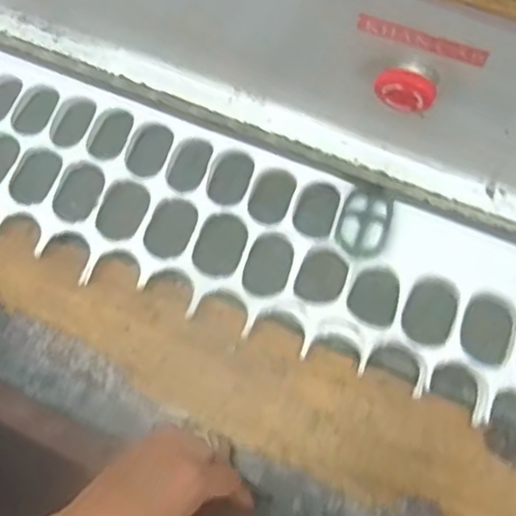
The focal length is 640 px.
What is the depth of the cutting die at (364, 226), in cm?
55.8
